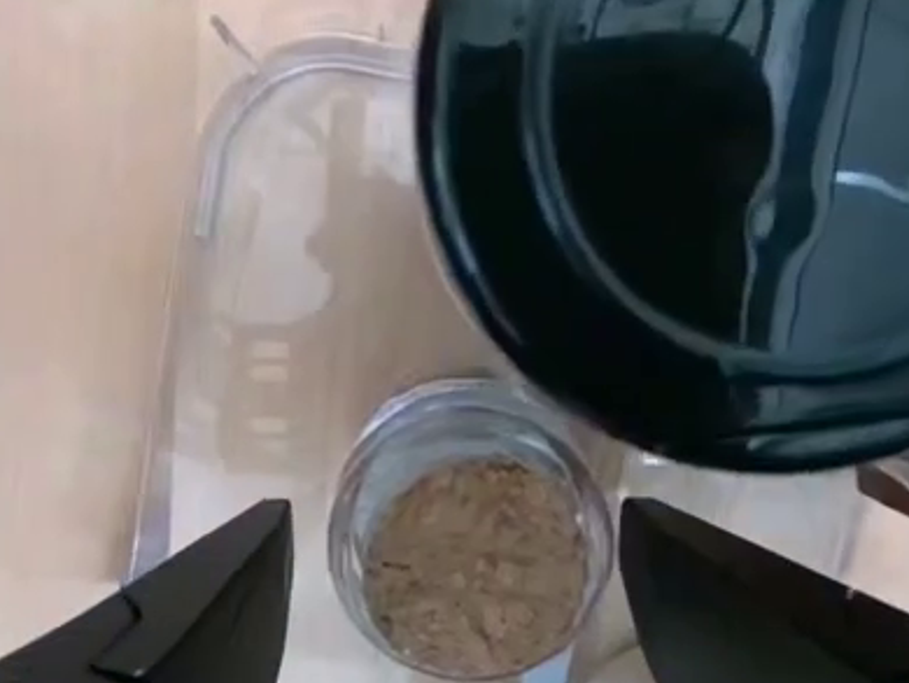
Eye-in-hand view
If the photo were read like a map with north at the top, which of the black-lidded jar at x=772, y=185 or the open jar at x=476, y=555 would be further south?
=> the open jar
In a depth map from this camera where larger values mean farther, would the open jar at x=476, y=555 have a smaller value than the black-lidded jar at x=772, y=185?
=> no
